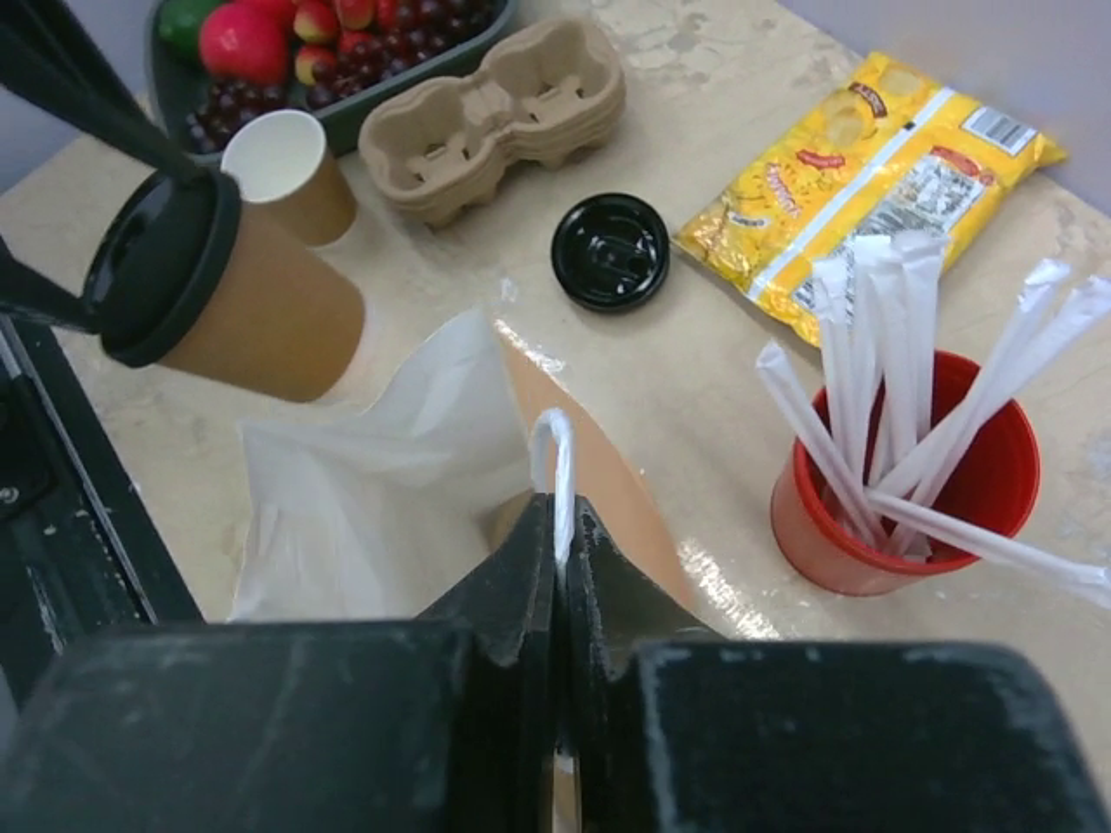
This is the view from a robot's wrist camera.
Q: Could you estimate how far the lidless paper cup at pixel (285, 163) is from the camera?
A: Looks like 53.9cm.
Q: Could you estimate how far the takeout coffee at pixel (217, 288) is from the camera?
A: Looks like 25.6cm.
Q: Could you estimate how far the loose black lid at pixel (611, 254) is from the camera?
A: Looks like 52.8cm.
Q: Could you estimate how far the cardboard cup carrier at pixel (506, 115) is from the camera?
A: Looks like 52.8cm.
Q: Could you estimate how far the yellow snack packet at pixel (867, 163) is from the camera?
A: Looks like 50.1cm.
Q: Does the loose black lid at pixel (611, 254) surpass 5cm in width?
A: Yes.
